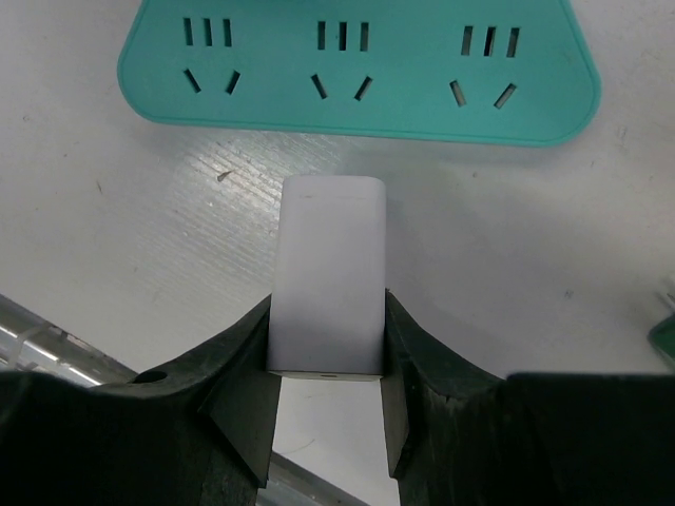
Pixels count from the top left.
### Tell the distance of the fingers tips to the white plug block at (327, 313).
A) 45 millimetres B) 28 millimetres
B

